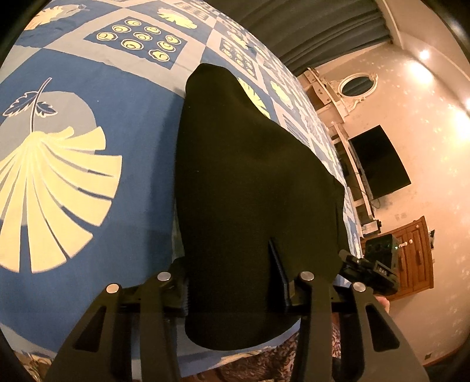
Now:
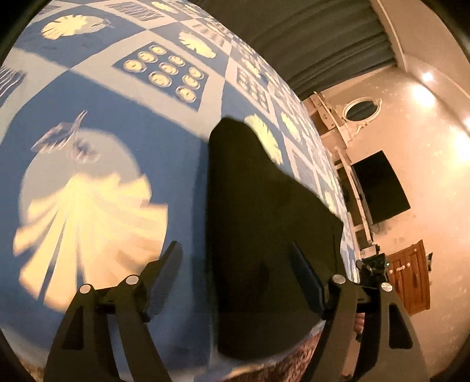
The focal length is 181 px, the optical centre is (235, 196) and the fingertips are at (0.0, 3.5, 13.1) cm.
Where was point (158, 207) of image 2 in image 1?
[112, 157]
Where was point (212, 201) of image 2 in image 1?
[179, 148]
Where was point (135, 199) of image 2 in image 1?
[87, 151]
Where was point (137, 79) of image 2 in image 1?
[106, 46]
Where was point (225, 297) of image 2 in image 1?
[194, 270]
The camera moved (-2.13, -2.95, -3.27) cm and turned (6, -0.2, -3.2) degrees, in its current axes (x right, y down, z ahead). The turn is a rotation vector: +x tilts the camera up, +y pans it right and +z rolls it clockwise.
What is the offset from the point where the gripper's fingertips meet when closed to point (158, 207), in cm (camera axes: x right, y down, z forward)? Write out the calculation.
In image 1: (112, 157)
Lens distortion: too large to triangulate
Depth ≈ 13.9 cm
Right of the camera ≈ -6.3 cm
Down from the camera ≈ 0.9 cm
From the fingertips = (right, down, depth) − fingertips = (-6.3, 0.9, 13.9) − (0.0, 3.5, 13.1) = (-6.3, -2.6, 0.8) cm
Between the fingers? no
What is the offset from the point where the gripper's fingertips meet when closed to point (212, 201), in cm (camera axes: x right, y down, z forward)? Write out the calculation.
In image 1: (179, 148)
Lens distortion: small
With the camera's turn undone = (179, 148) rotated by (-6, 0.2, 3.2) degrees = (183, 165)
Shift in y = 165 − 201 = -36 px
Pixels from centre = 165 − 196 = -31 px
Depth = (focal length × move down − pixels from centre × move ahead) / shift = (181 × (-2.95) − (-31) × (-3.27)) / (-36) = (-533.95 − 101.37) / (-36) = -635.32 / (-36) = 17.6 cm
Right of the camera = (x − centre x) × depth / focal length = (212 − 235) × 17.6 / 181 = -2.2 cm
Down from the camera = (y − centre y) × depth / focal length = (201 − 196) × 17.6 / 181 = 0.5 cm
From the fingertips = (right, down, depth) − fingertips = (-2.2, 0.5, 17.6) − (0.0, 3.5, 13.1) = (-2.2, -3.0, 4.5) cm
Between the fingers? no
